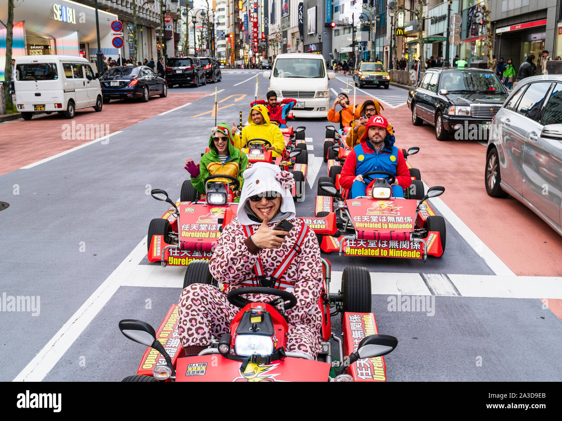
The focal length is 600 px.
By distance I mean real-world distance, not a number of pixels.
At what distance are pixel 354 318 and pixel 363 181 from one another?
2.97 meters

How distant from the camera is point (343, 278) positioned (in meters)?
4.50

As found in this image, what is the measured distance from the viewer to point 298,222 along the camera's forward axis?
3904 mm

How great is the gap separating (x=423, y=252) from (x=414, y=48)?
2270 inches

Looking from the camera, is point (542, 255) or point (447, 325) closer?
point (447, 325)

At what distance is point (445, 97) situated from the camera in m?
15.1

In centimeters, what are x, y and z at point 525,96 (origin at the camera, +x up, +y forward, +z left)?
(153, 801, -329)

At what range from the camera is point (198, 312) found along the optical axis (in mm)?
3467

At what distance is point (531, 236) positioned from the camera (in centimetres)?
712

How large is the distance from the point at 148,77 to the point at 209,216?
2326 cm

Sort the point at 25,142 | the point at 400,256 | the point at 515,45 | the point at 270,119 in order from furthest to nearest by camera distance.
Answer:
the point at 515,45
the point at 25,142
the point at 270,119
the point at 400,256

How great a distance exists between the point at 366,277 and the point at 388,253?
1.66 metres

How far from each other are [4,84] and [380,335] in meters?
22.8

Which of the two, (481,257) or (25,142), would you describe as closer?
(481,257)

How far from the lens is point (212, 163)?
23.6 ft

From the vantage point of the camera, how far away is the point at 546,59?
25.6 metres

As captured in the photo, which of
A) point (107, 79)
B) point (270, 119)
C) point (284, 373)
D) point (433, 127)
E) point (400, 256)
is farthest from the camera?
point (107, 79)

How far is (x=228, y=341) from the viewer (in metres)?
3.22

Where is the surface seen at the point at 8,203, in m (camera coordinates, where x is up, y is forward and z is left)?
(0.10, 8.91, 4.08)

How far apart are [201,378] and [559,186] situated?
15.3ft

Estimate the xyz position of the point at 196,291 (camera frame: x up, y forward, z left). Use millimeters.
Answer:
(-485, 3547, 502)

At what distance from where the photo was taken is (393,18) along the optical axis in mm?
60246

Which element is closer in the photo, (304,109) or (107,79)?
(304,109)
